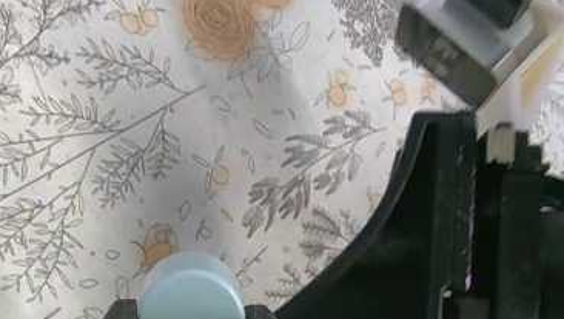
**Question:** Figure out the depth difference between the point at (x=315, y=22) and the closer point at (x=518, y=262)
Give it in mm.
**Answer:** 182 mm

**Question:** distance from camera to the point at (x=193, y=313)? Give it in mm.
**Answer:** 126 mm

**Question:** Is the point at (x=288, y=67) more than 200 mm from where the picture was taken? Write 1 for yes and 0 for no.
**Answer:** 1

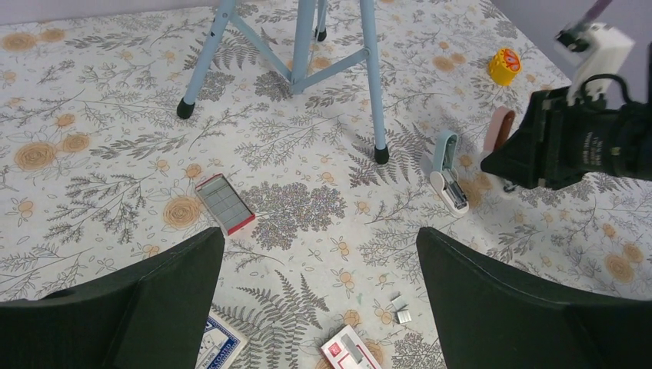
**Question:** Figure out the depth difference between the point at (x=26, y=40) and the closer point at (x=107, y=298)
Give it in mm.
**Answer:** 389 mm

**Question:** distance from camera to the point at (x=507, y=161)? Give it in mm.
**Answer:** 380 mm

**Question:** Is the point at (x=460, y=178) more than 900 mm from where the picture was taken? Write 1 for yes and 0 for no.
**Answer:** 0

